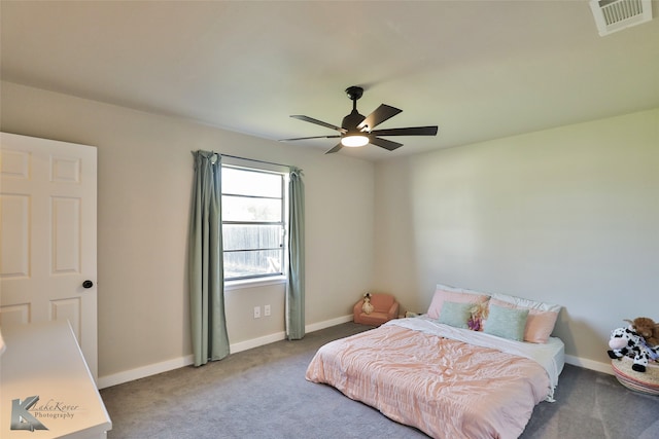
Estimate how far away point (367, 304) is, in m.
4.918
